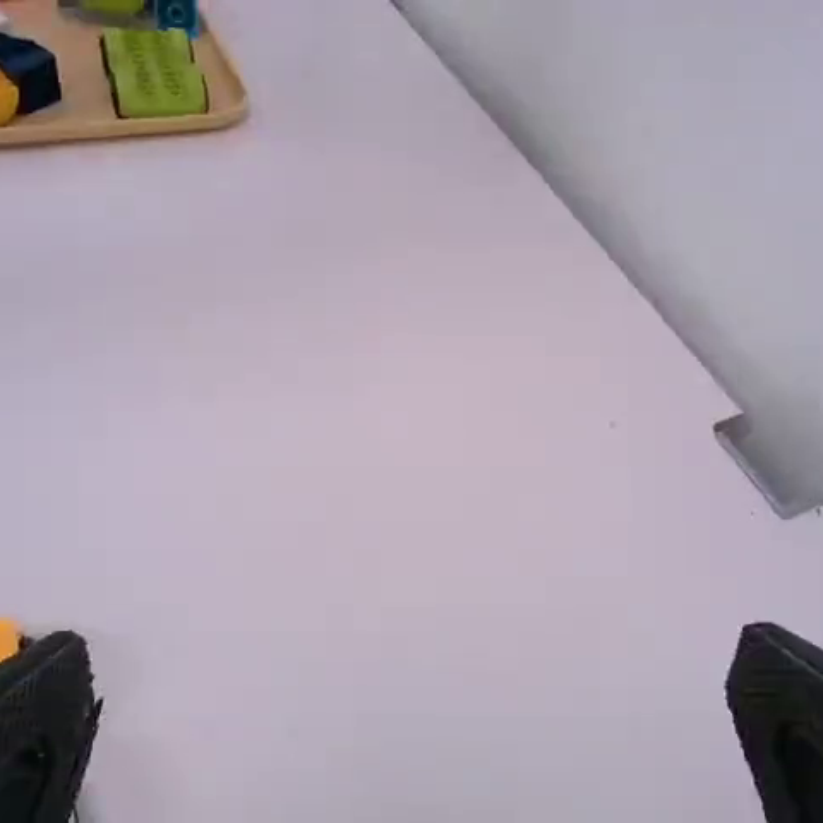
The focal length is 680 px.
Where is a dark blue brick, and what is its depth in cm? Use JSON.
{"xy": [26, 72], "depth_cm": 42.1}
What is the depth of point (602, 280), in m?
0.454
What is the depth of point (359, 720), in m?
0.261
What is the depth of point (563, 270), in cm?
45.2
